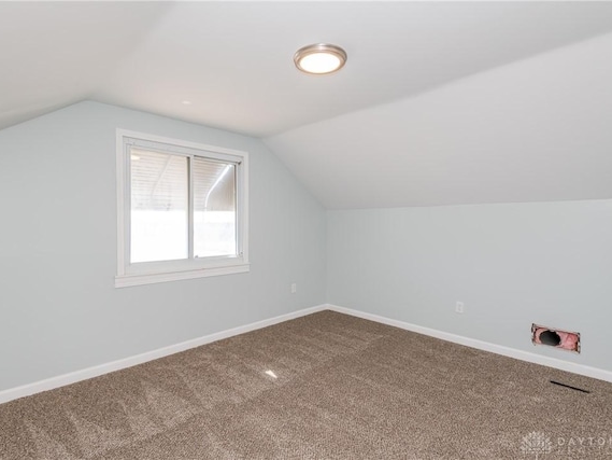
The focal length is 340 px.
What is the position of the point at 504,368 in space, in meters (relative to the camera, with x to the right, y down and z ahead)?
(1.68, 1.18, 2.96)

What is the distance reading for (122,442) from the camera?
6.29 feet

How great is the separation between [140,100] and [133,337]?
201 cm

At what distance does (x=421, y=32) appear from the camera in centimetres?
177

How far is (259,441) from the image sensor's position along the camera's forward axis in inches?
77.1

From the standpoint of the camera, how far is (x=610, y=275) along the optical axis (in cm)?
277

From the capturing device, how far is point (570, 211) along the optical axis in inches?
116

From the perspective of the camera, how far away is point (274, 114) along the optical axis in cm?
308

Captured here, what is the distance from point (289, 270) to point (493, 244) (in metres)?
2.29

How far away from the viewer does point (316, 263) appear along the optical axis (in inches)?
187

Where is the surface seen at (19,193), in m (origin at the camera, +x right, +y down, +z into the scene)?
(-2.04, -0.26, 2.38)

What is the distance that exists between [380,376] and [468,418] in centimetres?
73

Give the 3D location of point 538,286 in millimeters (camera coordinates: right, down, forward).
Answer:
(2061, 498, 3111)

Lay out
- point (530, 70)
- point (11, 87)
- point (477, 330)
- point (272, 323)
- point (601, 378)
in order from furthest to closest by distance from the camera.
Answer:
point (272, 323) → point (477, 330) → point (601, 378) → point (530, 70) → point (11, 87)

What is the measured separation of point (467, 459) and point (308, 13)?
237 cm

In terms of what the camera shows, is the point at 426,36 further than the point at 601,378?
No

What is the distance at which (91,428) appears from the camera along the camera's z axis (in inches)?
80.2

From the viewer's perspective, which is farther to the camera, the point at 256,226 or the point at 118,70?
the point at 256,226

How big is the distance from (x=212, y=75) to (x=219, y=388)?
2.23 metres

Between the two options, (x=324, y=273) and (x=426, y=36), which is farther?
(x=324, y=273)

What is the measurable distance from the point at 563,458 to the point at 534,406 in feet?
1.72

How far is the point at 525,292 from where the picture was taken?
3179mm

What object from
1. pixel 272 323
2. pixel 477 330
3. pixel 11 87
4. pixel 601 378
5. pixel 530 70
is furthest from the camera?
pixel 272 323
